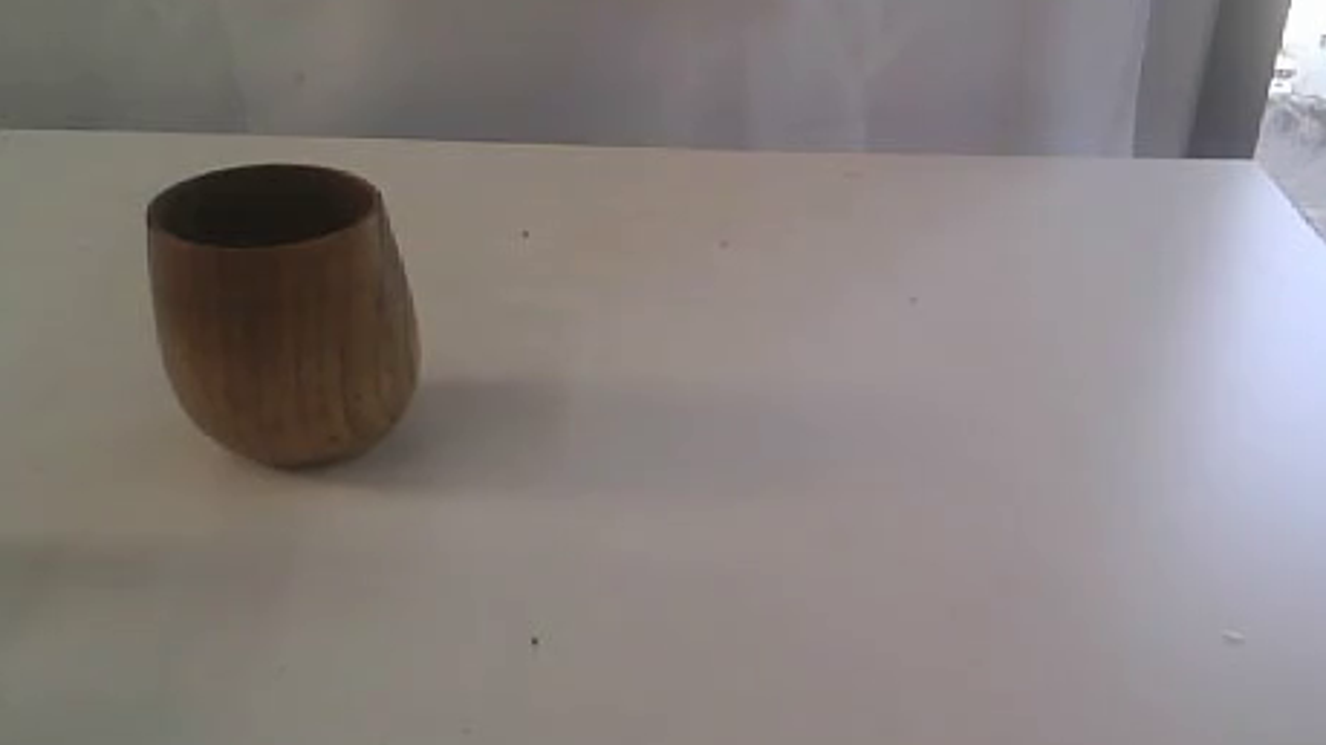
1. Check whether the width of the wooden cup is under 0.06 m. (Y/N)
N
